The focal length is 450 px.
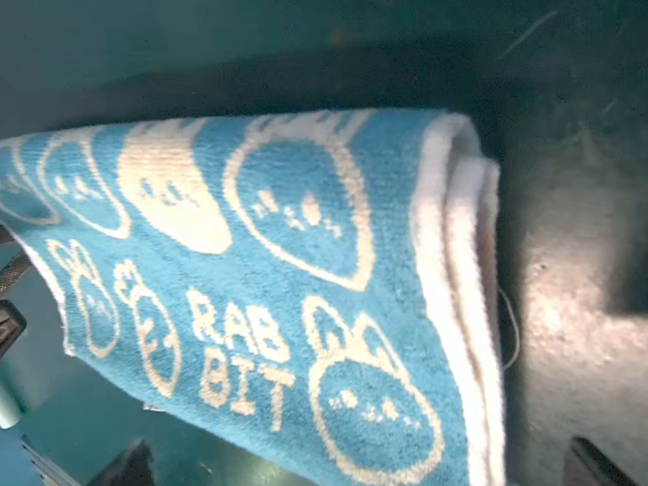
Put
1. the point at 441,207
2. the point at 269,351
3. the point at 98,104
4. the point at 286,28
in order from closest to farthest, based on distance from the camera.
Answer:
the point at 441,207, the point at 286,28, the point at 269,351, the point at 98,104

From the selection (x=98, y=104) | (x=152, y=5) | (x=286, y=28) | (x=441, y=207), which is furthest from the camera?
(x=98, y=104)

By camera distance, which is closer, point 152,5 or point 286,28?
point 286,28

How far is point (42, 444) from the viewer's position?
637mm

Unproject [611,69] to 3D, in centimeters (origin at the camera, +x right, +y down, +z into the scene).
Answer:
(5.5, -3.1, 8.2)

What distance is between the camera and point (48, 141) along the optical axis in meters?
0.186

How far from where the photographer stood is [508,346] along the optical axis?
12.5 cm

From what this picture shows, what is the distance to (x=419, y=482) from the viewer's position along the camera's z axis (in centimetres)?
14.6

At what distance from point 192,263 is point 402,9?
0.369 feet

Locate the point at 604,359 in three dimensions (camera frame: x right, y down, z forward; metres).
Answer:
(0.069, 0.026, 0.110)

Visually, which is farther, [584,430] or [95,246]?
[95,246]

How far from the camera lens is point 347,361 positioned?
0.148m

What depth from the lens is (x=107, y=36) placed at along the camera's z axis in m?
0.170

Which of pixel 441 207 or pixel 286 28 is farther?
pixel 286 28

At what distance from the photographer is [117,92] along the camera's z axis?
182 mm

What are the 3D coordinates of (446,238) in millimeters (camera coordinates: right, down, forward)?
(26, -1, 96)

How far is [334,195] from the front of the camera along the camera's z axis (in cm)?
10.5

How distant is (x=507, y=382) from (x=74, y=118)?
0.206 metres

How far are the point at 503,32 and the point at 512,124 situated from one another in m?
0.018

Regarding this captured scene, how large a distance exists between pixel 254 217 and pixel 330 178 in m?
0.032

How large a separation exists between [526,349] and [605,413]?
0.023 metres

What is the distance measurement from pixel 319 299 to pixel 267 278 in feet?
0.066

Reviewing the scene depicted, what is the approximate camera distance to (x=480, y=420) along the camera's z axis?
0.121m
